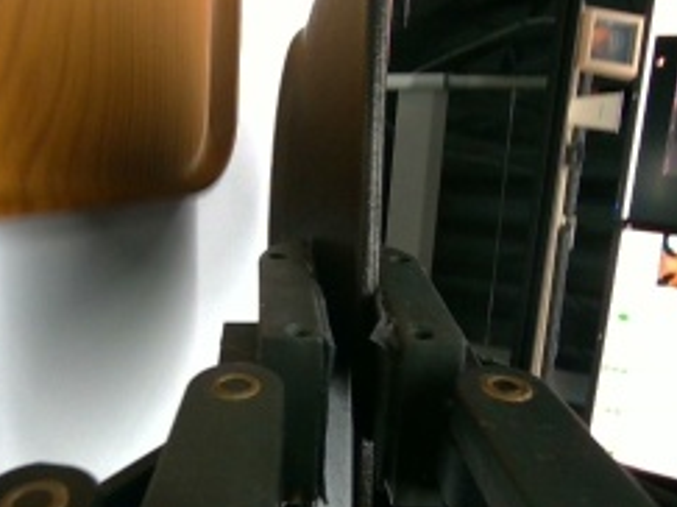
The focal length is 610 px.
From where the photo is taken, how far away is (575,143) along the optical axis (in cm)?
131.4

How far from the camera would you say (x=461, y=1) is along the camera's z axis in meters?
1.785

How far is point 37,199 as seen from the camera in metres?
0.196

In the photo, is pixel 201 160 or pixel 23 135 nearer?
pixel 23 135

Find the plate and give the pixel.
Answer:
(341,143)

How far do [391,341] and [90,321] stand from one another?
7.34 inches

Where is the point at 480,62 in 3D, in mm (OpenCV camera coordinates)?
(409, -556, 1814)

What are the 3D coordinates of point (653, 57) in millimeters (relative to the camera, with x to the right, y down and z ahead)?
(758, -476, 1542)

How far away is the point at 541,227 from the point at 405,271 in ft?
3.918

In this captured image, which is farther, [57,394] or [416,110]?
[416,110]

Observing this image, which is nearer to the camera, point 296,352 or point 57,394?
point 296,352

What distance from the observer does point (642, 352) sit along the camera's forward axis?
1.625m

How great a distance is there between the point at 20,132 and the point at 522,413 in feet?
0.595

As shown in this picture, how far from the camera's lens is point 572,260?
1799 millimetres

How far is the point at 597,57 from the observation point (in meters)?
1.246

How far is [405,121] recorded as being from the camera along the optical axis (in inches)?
70.65

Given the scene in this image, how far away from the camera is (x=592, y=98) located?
1255 millimetres

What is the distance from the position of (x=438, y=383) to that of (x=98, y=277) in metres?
0.190
